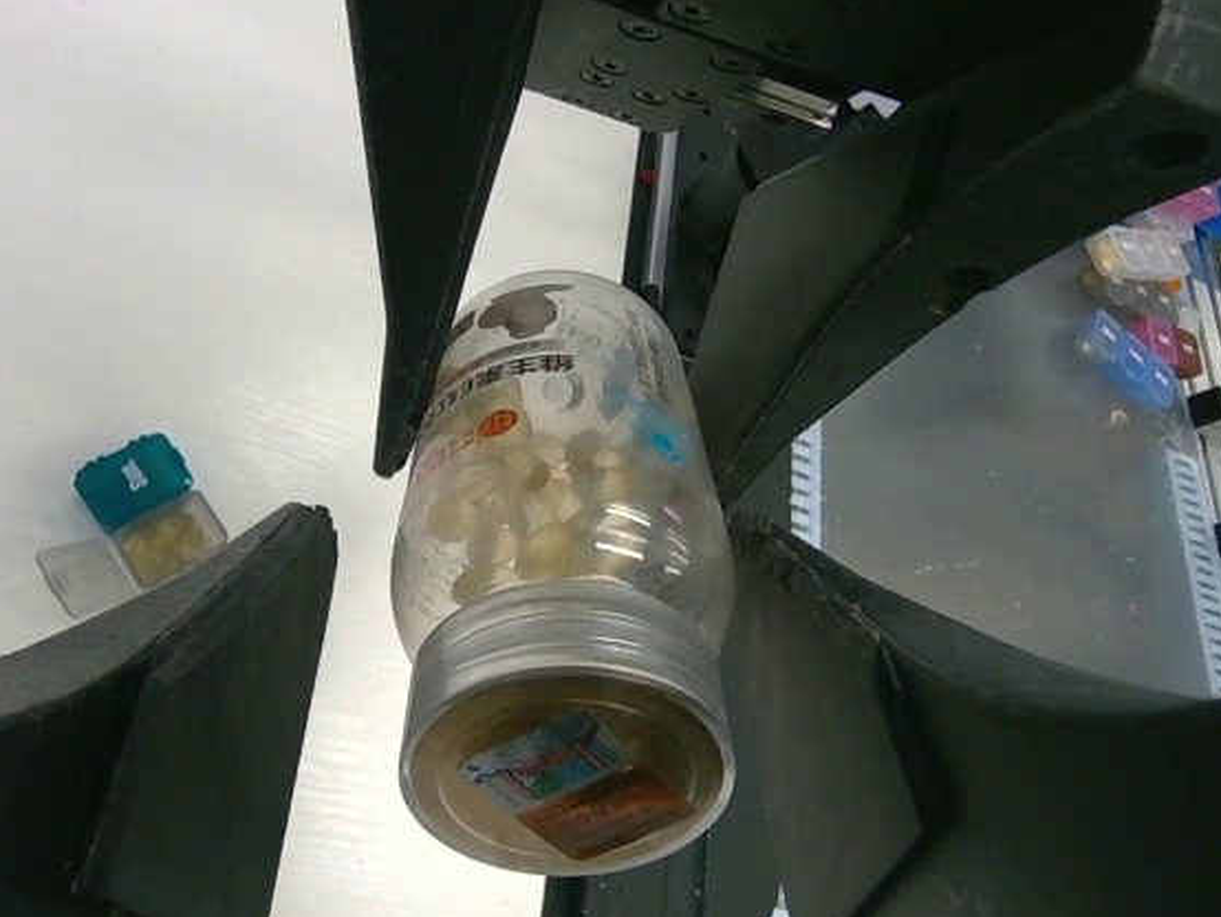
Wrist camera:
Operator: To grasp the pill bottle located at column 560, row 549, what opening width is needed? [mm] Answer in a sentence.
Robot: To fit around the pill bottle located at column 560, row 549, the fingers should spread 48 mm.
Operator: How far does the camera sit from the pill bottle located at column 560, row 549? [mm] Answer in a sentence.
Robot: The camera's distance to the pill bottle located at column 560, row 549 comes out to 107 mm.
